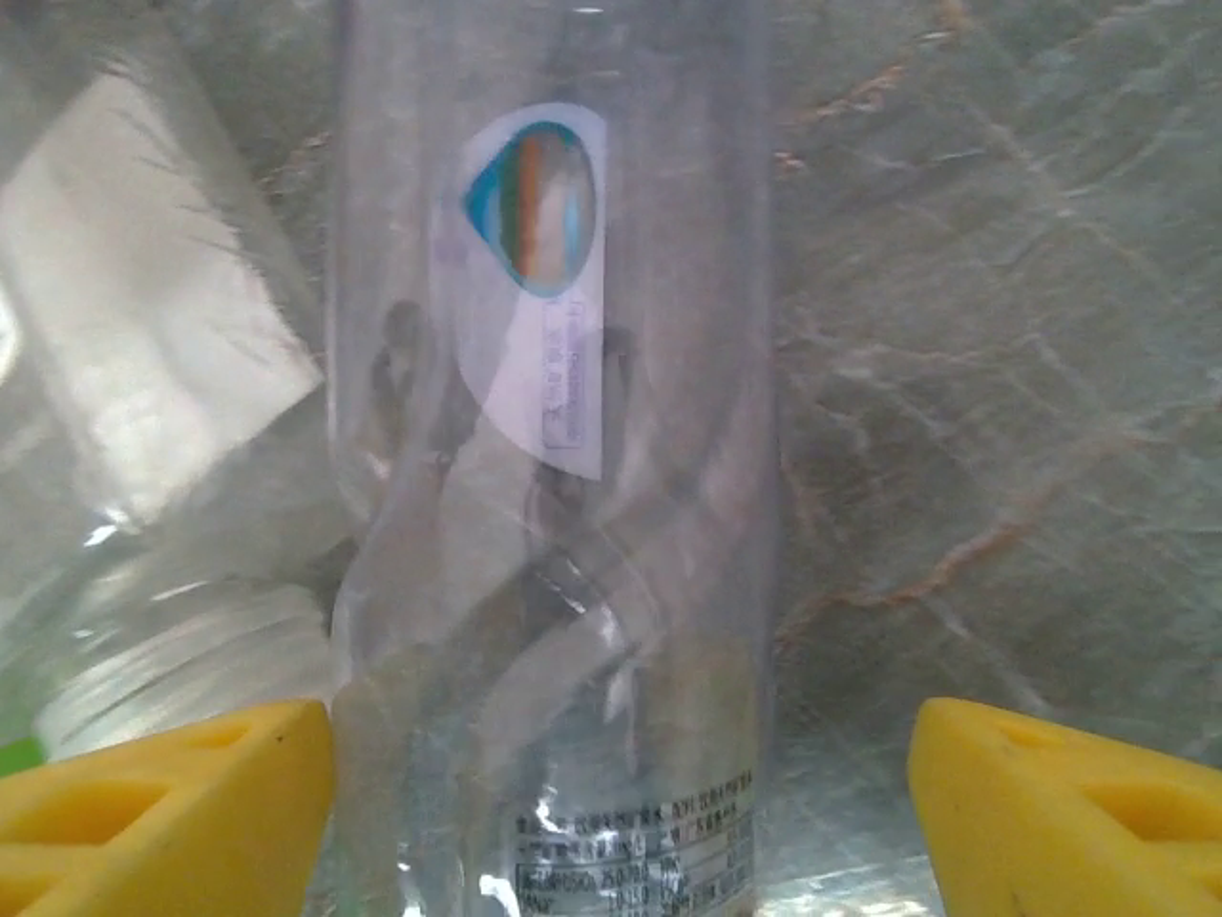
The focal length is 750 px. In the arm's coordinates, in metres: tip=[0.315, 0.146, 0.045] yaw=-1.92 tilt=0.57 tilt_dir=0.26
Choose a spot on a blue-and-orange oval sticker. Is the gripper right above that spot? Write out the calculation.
Blue-and-orange oval sticker: at (541, 211)
Going straight down, the gripper lands at: (684, 669)
Offset right in the image ≈ -0.022 m
Offset up in the image ≈ 0.075 m
Image right, in the arm's axes = (cos(yaw), sin(yaw)) = (cos(-1.92), sin(-1.92)) = (-0.342, -0.940)
Image up, in the arm's axes = (-sin(yaw), cos(yaw)) = (0.940, -0.342)
Move = offset right × image right + offset up × image up = -0.022 × (-0.342, -0.940) + 0.075 × (0.940, -0.342) = (0.078, -0.005) m
Target = tip + move = (0.315, 0.146) + (0.078, -0.005) = (0.393, 0.141) m
Distance to move = √(0.078² + (-0.005)²) = 0.078 m
Lined up (within 0.02 m)? 0.078 ≥ 0.02, so no
